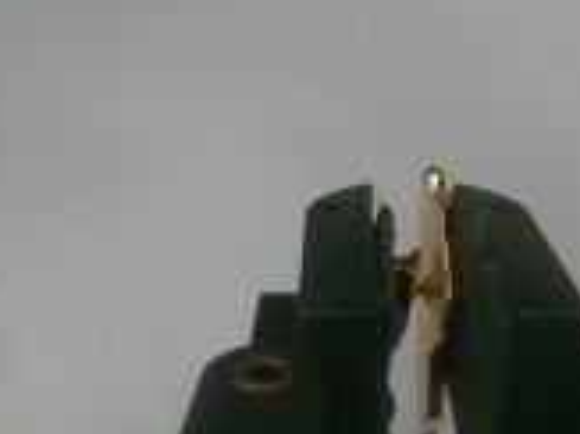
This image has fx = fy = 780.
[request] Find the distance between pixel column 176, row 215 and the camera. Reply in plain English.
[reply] Pixel column 176, row 215 has a depth from the camera of 27.1 centimeters.
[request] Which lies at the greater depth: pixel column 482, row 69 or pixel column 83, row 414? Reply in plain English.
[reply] Of pixel column 482, row 69 and pixel column 83, row 414, the one farther from the camera is pixel column 482, row 69.
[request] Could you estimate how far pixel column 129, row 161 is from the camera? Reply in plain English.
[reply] The estimated depth of pixel column 129, row 161 from the camera is 29.0 centimeters.
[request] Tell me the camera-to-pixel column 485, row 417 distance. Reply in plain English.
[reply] Along the camera's viewing axis, pixel column 485, row 417 is 7.7 centimeters out.
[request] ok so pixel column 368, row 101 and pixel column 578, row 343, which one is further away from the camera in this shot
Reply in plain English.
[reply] For pixel column 368, row 101 versus pixel column 578, row 343, the deeper object is pixel column 368, row 101.
